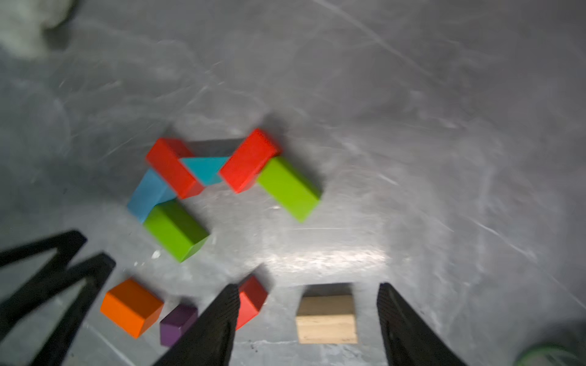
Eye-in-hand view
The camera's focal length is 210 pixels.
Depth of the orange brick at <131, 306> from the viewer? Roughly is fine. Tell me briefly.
The distance between the lens and the orange brick at <131, 306> is 25 cm.
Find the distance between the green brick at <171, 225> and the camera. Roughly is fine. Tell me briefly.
Seen from the camera, the green brick at <171, 225> lies at a depth of 23 cm.
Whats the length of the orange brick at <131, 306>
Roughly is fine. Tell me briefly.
Lengthwise, the orange brick at <131, 306> comes in at around 7 cm.
